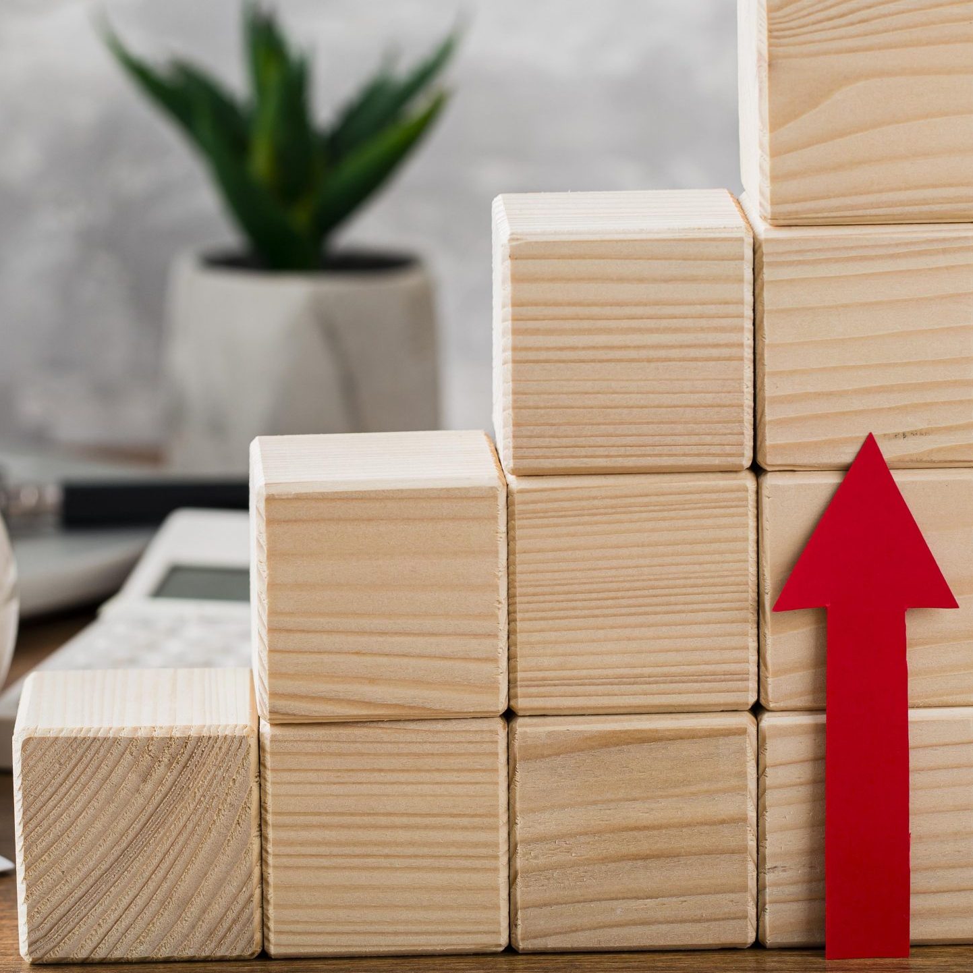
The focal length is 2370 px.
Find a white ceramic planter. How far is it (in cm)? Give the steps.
Location: (293, 356)
Opposite edges: (164, 370), (434, 336)
Apparent size = √((434 − 164)² + (370 − 336)²) = 272 px
Real size ≈ 8.3 cm
Distance = focal length × real size ÷ apparent size = 2370 × 8.3 ÷ 272 = 72.3 cm
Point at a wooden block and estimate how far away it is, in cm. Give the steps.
Location: (137, 814)
Opposite edges: (137, 673), (137, 956)
Apparent size = 956 − 673 = 283 px
Real size ≈ 5.1 cm
Distance = focal length × real size ÷ apparent size = 2370 × 5.1 ÷ 283 = 42.7 cm
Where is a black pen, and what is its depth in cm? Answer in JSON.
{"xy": [109, 498], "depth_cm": 65.5}
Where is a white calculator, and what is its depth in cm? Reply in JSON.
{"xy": [158, 614], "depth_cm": 56.8}
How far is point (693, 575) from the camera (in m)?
0.42
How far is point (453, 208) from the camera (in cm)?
83.3
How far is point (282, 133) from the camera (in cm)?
71.6
